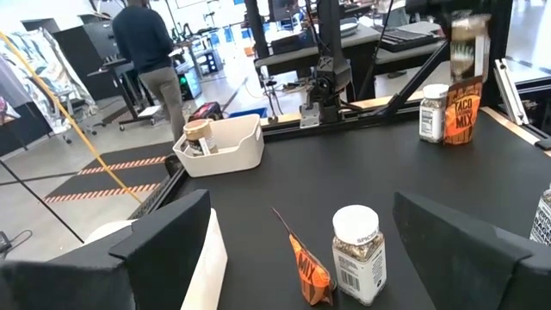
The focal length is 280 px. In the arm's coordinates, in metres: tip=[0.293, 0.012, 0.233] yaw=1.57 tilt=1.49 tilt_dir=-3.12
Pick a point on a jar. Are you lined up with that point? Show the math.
Jar: at (358, 240)
Spot straight below the gripper: below the image
Gap right in the image ≈ 0.037 m
Gap up in the image ≈ 0.115 m
Image right, in the arm's axes = (cos(yaw), sin(yaw)) = (cos(1.57), sin(1.57)) = (0.001, 1.000)
Image up, in the arm's axes = (-sin(yaw), cos(yaw)) = (-1.000, 0.001)
Move = gap right × image right + gap up × image up = 0.037 × (0.001, 1.000) + 0.115 × (-1.000, 0.001) = (-0.115, 0.037) m
Target = tip + move = (0.293, 0.012) + (-0.115, 0.037) = (0.178, 0.049) m
Length of the move = √((-0.115)² + 0.037²) = 0.121 m
Lined up (within 0.02 m)? 0.121 ≥ 0.02, so no
